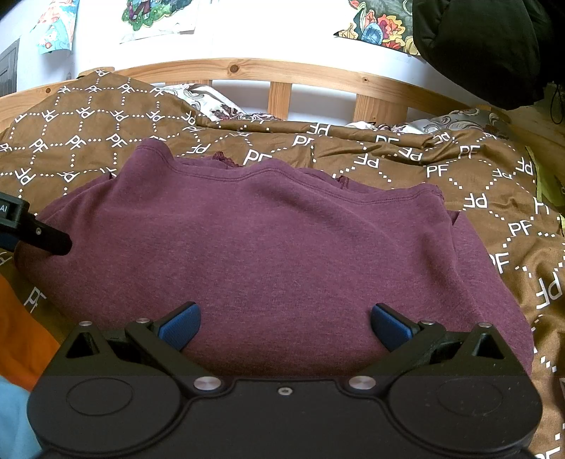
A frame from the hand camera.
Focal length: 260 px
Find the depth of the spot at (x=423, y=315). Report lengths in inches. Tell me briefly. The spot at (x=423, y=315) sits about 5.9 inches away.
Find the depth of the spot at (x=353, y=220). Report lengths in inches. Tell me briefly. The spot at (x=353, y=220) sits about 8.9 inches away.
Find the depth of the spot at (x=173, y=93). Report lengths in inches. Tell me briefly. The spot at (x=173, y=93) sits about 18.4 inches away.
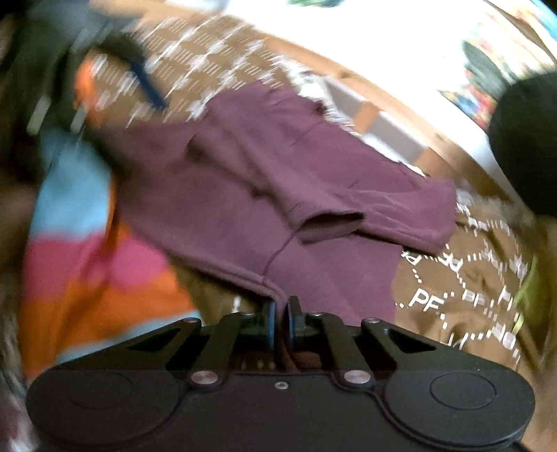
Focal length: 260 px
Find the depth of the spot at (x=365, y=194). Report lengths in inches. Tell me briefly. The spot at (x=365, y=194) sits about 13.9 inches away.
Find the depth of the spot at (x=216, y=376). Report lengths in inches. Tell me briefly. The spot at (x=216, y=376) sits about 2.2 inches away.
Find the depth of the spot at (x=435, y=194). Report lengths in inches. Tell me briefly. The spot at (x=435, y=194) sits about 13.8 inches away.
